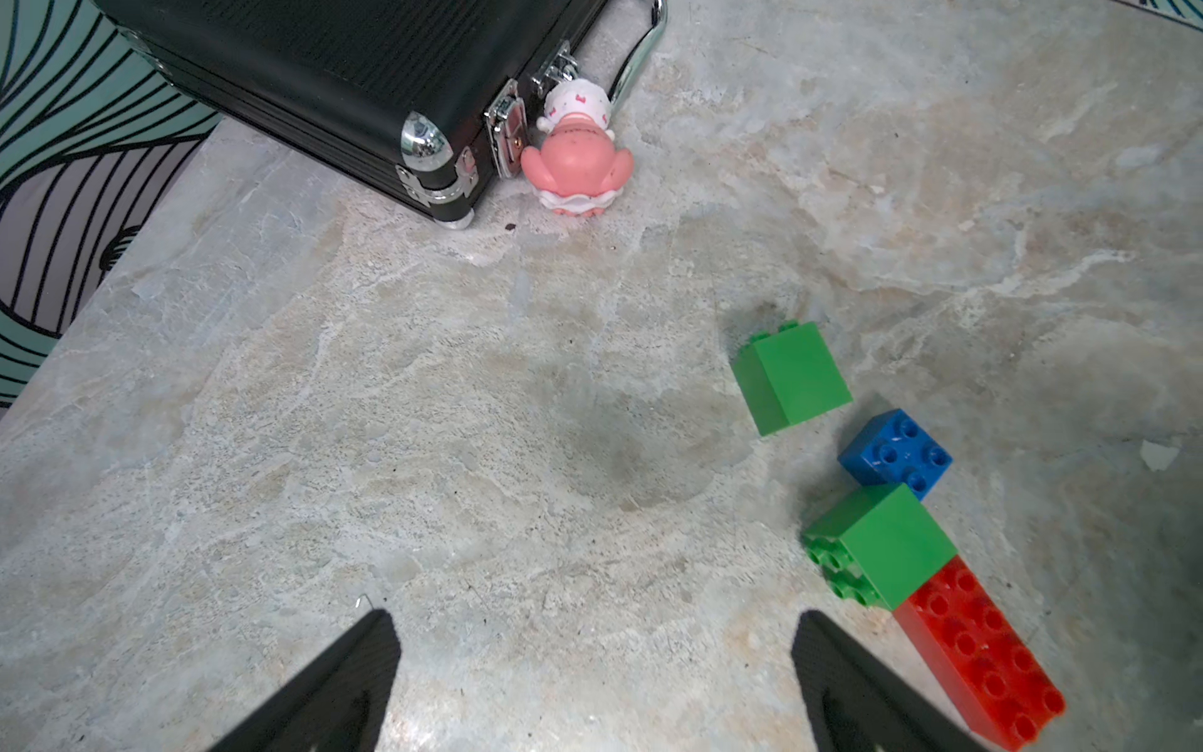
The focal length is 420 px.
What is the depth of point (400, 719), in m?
0.178
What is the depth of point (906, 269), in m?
0.240
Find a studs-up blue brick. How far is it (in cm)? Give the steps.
Location: (896, 449)
Endpoints: (871, 486), (924, 430)
Size in the image = √((924 − 871)² + (486 − 430)²) = 77 px
Real size ≈ 3.5 cm
Depth = focal length × real size ÷ size in the image = 420 × 3.5 ÷ 77 = 19.1 cm
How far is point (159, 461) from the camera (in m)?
0.203
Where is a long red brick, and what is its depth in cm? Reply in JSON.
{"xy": [984, 657], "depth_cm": 17.6}
